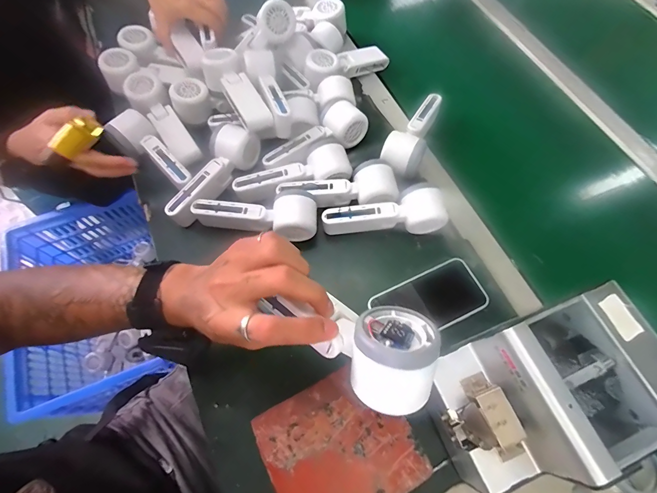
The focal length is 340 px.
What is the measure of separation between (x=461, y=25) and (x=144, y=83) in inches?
28.55

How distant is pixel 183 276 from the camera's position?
31.9 cm

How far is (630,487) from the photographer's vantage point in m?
0.358

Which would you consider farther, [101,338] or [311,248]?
[101,338]

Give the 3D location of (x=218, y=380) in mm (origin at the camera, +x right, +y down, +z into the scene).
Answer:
(-130, 159, 398)

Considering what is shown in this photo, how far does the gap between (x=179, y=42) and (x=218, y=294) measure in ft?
1.751

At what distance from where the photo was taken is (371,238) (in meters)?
0.495

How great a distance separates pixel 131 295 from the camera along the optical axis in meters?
0.312

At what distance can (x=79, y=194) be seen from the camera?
0.851 m

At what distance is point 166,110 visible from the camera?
525 millimetres

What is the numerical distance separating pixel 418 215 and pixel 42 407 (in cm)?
79.1

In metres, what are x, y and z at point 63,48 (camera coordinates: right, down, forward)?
(-0.960, -0.717, 1.219)

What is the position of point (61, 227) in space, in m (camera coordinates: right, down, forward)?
(-0.682, -0.048, 0.862)

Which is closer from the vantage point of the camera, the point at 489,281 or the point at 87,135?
the point at 87,135

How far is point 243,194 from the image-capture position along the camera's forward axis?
47.5cm

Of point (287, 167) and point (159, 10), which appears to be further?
point (159, 10)

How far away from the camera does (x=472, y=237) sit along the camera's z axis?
0.481 meters

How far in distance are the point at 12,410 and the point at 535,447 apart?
0.879 metres

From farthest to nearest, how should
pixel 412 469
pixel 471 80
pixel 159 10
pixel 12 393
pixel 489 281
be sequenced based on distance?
pixel 471 80
pixel 12 393
pixel 159 10
pixel 489 281
pixel 412 469

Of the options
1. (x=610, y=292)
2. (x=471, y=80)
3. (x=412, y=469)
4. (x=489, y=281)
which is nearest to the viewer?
(x=610, y=292)

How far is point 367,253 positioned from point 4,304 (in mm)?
401

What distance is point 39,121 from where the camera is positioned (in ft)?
1.478

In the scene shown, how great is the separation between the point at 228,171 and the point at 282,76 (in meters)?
0.181
